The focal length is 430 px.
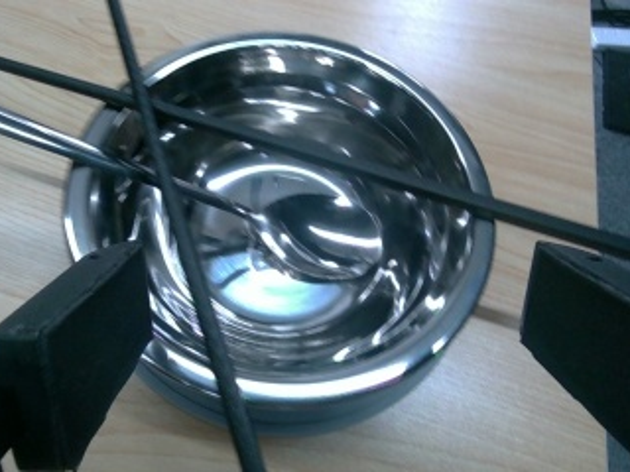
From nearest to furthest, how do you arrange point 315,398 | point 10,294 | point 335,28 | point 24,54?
point 315,398 → point 10,294 → point 24,54 → point 335,28

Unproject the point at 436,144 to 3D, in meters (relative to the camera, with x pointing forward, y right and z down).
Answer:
(0.160, 0.045, -0.034)

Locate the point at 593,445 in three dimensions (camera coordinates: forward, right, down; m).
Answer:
(0.165, 0.105, 0.079)

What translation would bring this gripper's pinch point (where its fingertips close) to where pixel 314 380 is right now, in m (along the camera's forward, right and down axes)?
(0.003, -0.004, 0.033)

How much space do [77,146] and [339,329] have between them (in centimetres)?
10.7

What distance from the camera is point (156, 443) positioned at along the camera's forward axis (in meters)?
0.145

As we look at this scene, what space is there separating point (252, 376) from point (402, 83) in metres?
0.120

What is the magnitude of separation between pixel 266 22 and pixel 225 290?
0.534ft

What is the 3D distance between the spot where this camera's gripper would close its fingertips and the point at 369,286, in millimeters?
60

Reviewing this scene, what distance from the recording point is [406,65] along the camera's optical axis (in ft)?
0.792

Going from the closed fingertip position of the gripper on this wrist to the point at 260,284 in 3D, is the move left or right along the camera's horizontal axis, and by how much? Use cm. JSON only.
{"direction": "left", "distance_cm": 2.5}

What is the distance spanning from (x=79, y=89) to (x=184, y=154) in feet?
0.139

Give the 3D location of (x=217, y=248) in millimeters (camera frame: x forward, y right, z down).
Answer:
(170, -39, 5)

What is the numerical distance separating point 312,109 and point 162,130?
0.205ft

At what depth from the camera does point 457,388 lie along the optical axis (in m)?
0.167

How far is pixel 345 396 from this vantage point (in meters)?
0.115

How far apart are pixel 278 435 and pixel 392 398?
44 millimetres

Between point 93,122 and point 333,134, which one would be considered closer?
point 93,122

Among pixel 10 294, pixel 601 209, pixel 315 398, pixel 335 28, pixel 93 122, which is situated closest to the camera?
pixel 315 398

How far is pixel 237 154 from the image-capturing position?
0.181 meters

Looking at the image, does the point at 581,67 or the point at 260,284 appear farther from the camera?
the point at 581,67

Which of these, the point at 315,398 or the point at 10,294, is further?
the point at 10,294

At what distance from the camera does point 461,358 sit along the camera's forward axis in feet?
0.565

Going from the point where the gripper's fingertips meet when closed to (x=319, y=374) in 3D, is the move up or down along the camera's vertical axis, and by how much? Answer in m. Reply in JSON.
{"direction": "down", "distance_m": 0.031}

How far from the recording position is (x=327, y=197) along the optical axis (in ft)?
0.591

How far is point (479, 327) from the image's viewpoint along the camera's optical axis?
0.179 m

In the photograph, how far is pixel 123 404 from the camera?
0.485 feet
